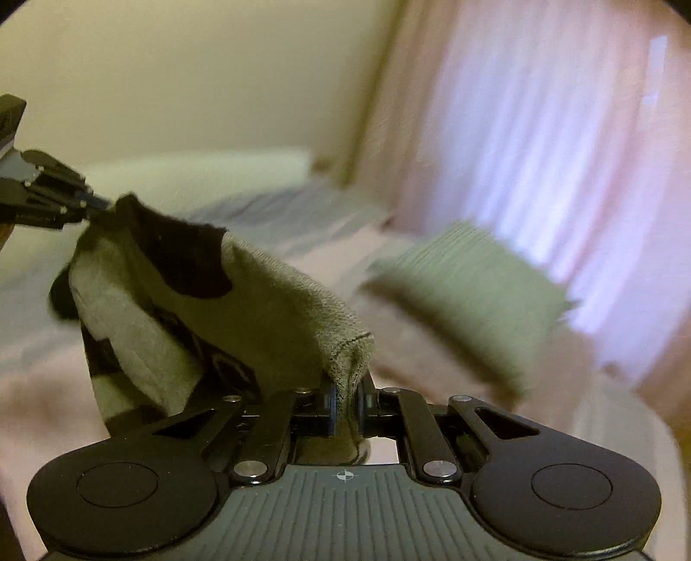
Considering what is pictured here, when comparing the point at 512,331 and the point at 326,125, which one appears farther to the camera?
the point at 326,125

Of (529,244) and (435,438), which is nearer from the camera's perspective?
(435,438)

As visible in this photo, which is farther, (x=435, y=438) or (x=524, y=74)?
(x=524, y=74)

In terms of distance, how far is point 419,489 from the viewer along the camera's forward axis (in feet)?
0.163

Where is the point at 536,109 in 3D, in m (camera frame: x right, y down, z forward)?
(0.839, -0.812, 0.998)

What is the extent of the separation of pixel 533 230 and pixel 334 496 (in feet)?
4.845

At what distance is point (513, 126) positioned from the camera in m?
1.101

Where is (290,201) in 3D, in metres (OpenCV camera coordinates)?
(-0.200, -0.368, 1.176)

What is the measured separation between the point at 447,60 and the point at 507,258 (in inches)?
46.54

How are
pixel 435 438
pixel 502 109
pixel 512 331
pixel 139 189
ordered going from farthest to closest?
pixel 502 109 → pixel 139 189 → pixel 512 331 → pixel 435 438

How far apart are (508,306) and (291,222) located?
76.4 centimetres

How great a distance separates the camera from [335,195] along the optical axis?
132.7 cm

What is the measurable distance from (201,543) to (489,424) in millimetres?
74

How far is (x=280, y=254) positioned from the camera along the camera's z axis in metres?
0.906

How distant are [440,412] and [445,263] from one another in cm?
61.5

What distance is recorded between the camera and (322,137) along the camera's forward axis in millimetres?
1428

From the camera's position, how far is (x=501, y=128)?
3.741 ft

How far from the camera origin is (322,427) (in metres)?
0.088

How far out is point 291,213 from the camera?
112.2 centimetres

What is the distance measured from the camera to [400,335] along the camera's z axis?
0.697m

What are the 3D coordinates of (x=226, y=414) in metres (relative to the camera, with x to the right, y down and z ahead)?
(-0.031, 0.031, 0.076)

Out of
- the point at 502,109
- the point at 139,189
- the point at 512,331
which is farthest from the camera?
the point at 502,109

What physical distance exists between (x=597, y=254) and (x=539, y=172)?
0.440 metres
